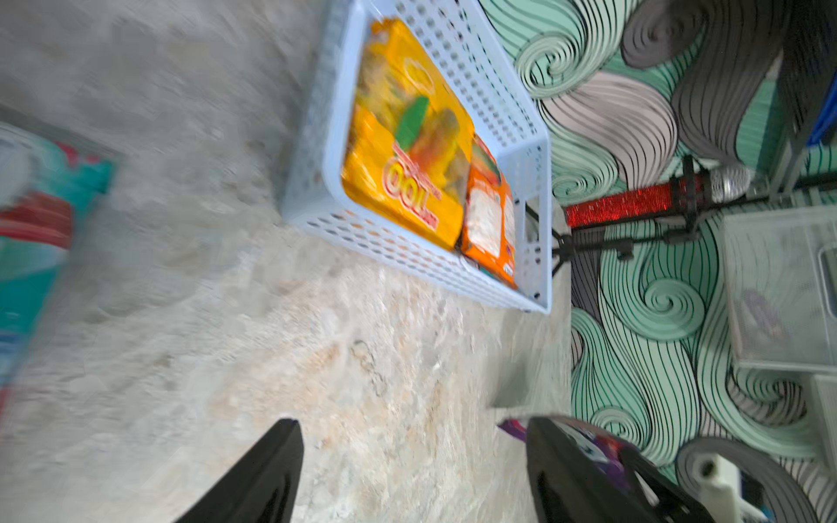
the light blue basket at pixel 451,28 offset above or below gripper aim (wrist camera) (cm): 15.7 up
the light blue basket side relative to gripper (left/right): right
horizontal and vertical end effector correction for the yellow bag at pixel 411,135 (cm): 0.2 to the left, then 7.0 up
forward gap from the fingertips along the approach axis to the light blue basket (cm): 31.4
the orange bag at pixel 489,208 along-axis offset from fingertips (cm): 27.0
